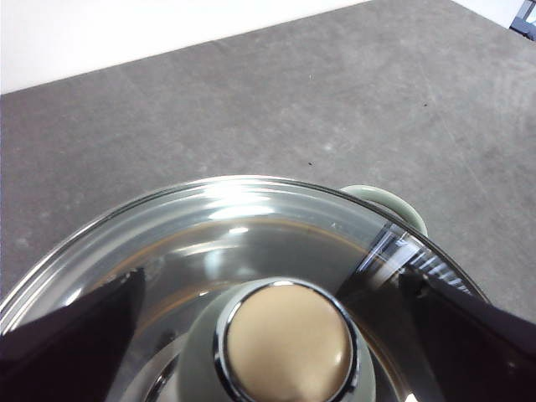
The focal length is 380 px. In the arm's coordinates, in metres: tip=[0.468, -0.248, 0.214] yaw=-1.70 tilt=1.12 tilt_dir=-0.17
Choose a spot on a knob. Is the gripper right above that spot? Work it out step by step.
Knob: pixel (289, 345)
Where the gripper would land: (274, 278)
Gap right in the picture ≈ 0.005 m
Gap up in the picture ≈ -0.023 m
Picture right, in the arm's axes = (cos(yaw), sin(yaw)) = (cos(-1.70), sin(-1.70)) = (-0.129, -0.992)
Picture up, in the arm's axes = (-sin(yaw), cos(yaw)) = (0.992, -0.129)
Move = gap right · picture right + gap up · picture up = 0.005 · (-0.129, -0.992) + (-0.023) · (0.992, -0.129) = (-0.023, -0.002) m
New position = tip + move = (0.468, -0.248) + (-0.023, -0.002) = (0.445, -0.250) m
Distance to move = √((-0.023)² + (-0.002)²) = 0.023 m
Lined up (within 0.02 m)? 0.023 ≥ 0.02, so no
